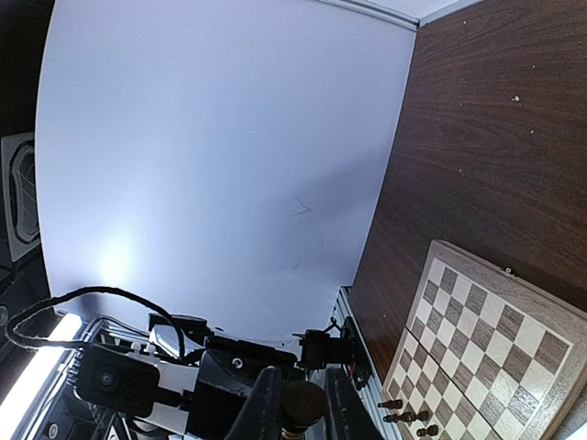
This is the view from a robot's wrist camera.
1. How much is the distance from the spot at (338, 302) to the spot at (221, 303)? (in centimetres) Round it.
Around 33 cm.
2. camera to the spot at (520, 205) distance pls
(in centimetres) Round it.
Around 29 cm.
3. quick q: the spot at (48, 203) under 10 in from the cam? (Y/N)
N.
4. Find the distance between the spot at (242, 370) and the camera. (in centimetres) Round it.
Around 17 cm.
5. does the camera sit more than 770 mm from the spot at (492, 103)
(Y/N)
N.
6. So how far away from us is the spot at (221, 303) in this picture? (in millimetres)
Around 826 mm.
